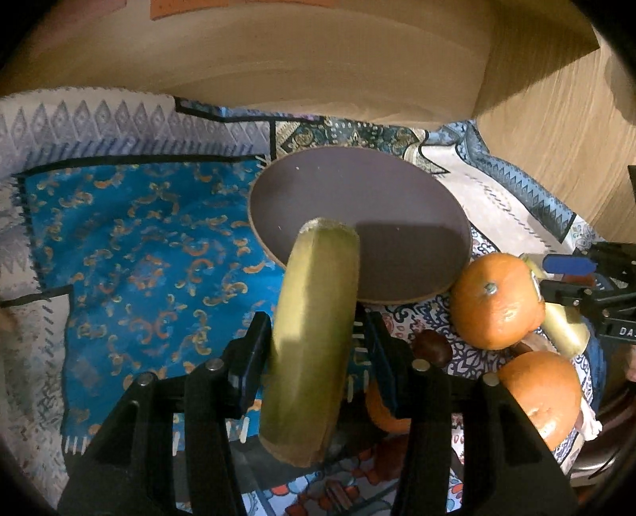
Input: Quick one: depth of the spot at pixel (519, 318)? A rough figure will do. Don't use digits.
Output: Ten centimetres
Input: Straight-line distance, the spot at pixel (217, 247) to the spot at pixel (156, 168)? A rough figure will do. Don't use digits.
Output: Nine centimetres
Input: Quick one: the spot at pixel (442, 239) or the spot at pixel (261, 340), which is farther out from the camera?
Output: The spot at pixel (442, 239)
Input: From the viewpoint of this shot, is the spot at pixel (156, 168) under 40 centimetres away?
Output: Yes
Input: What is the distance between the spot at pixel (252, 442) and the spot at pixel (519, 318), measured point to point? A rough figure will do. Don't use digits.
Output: Sixteen centimetres
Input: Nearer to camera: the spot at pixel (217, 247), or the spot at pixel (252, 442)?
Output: The spot at pixel (252, 442)
